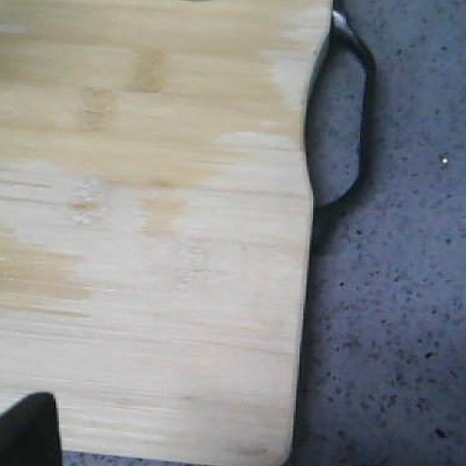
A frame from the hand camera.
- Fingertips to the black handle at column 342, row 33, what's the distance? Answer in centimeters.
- About 19.5 centimeters.
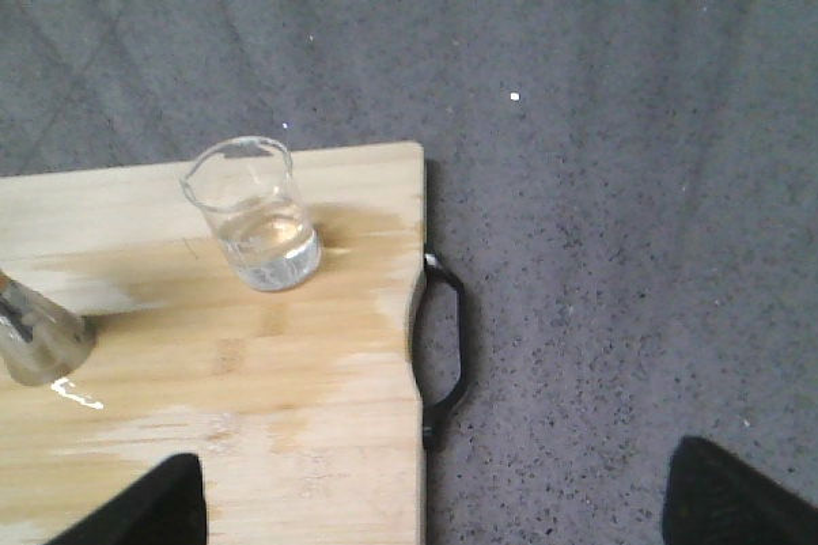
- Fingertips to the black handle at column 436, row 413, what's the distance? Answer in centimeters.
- About 16.5 centimeters.
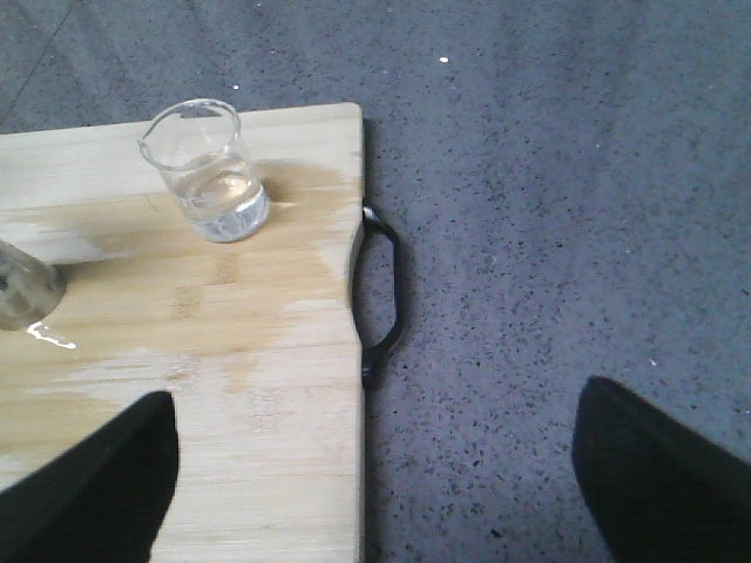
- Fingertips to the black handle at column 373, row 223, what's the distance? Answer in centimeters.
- About 20.9 centimeters.
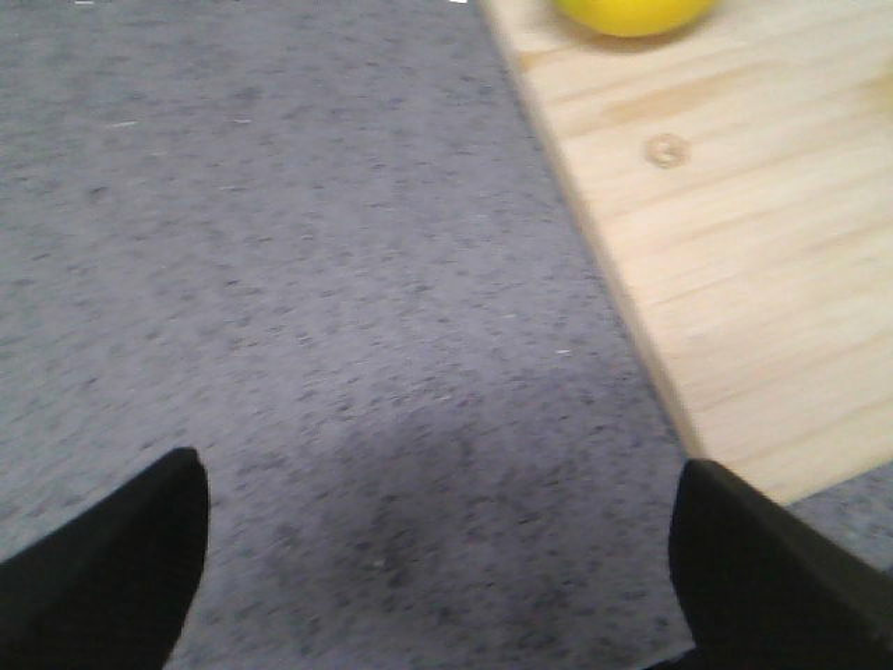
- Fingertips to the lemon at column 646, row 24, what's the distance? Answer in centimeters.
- About 22.8 centimeters.
